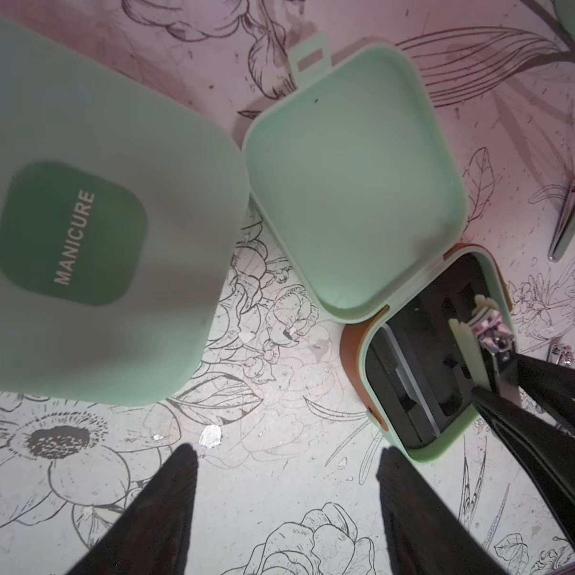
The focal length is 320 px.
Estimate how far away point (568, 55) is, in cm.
21.2
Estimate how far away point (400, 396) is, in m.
0.192
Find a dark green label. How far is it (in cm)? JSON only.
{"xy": [71, 232], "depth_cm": 10.7}
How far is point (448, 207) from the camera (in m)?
0.197
